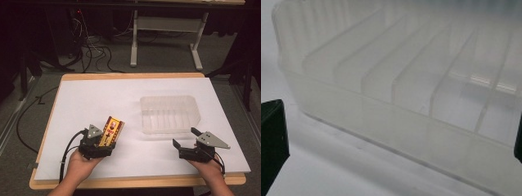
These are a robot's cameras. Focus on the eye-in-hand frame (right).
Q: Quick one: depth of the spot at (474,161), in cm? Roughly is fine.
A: The depth is 16 cm.
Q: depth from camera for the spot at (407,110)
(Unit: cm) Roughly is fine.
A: About 16 cm from the camera.
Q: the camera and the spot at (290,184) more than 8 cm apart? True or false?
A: True.
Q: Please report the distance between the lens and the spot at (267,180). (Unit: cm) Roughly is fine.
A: 8 cm.
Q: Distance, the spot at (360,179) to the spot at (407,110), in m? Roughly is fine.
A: About 0.07 m.
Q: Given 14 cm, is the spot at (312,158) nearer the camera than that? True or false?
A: False.
